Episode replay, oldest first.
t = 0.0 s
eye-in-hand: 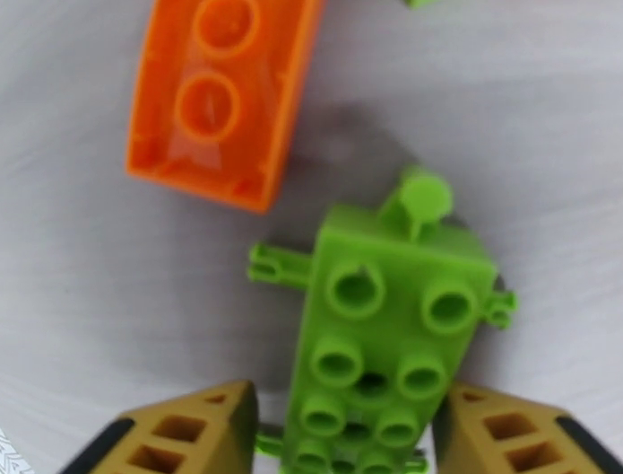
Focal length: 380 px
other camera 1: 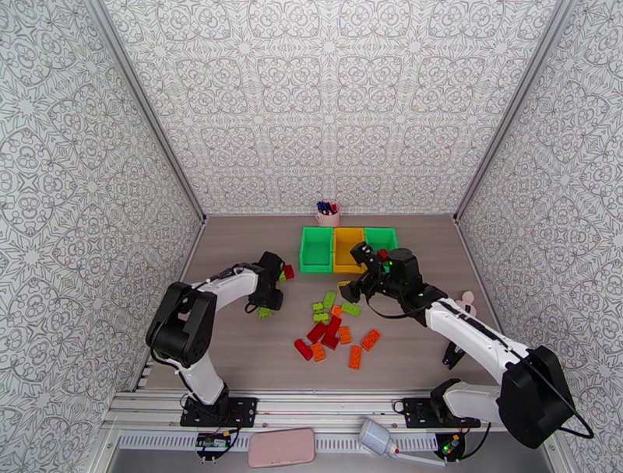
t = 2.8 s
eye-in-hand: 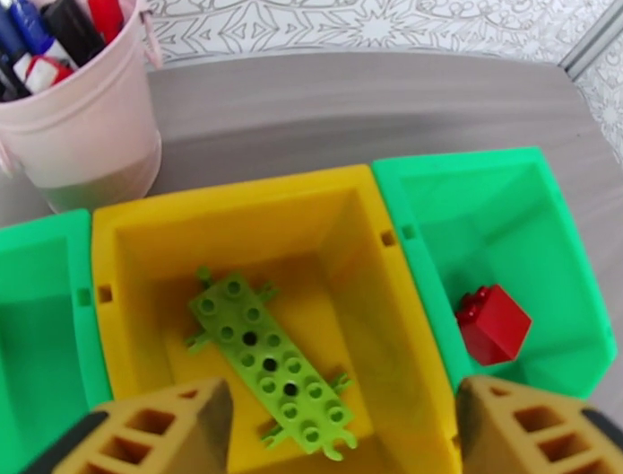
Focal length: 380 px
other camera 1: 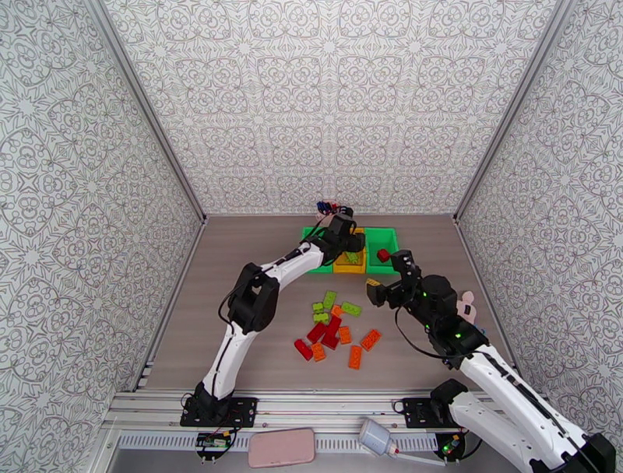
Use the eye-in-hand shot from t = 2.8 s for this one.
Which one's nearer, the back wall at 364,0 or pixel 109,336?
pixel 109,336
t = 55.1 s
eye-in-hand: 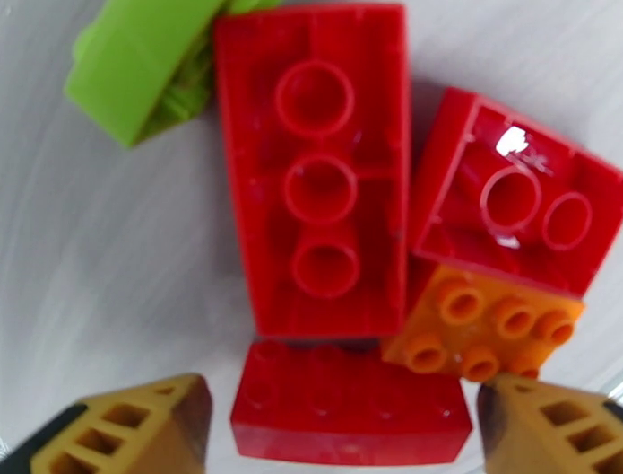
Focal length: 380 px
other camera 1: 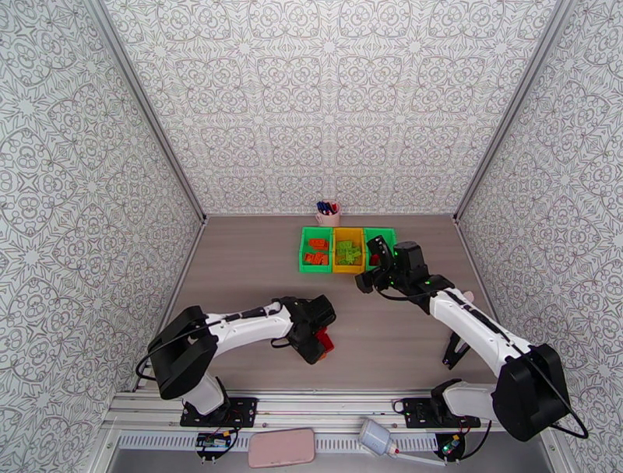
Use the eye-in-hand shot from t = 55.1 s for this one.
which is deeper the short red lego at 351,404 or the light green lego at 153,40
short red lego
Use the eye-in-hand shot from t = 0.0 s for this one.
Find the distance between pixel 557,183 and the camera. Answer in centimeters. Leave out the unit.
6.8
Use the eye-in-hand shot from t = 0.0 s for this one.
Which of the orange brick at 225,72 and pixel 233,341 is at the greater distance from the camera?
pixel 233,341
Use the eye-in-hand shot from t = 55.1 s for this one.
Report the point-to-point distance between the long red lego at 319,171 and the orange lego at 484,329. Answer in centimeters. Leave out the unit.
5.3
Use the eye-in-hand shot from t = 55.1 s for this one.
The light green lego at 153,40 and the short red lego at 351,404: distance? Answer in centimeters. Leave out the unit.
9.1
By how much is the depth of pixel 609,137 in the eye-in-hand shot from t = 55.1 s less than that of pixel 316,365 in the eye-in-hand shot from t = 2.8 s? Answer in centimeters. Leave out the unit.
12.5
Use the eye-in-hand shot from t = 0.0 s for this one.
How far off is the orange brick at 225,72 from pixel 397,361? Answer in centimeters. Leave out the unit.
6.2
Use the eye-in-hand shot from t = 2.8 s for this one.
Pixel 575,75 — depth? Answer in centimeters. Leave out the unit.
41.4
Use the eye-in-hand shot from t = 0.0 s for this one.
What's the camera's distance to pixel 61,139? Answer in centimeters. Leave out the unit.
8.4
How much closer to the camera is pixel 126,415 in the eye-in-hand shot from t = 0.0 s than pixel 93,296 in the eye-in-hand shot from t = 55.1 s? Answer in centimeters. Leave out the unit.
4.8
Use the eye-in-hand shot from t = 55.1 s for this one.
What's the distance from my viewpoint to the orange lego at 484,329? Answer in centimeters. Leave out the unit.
8.1
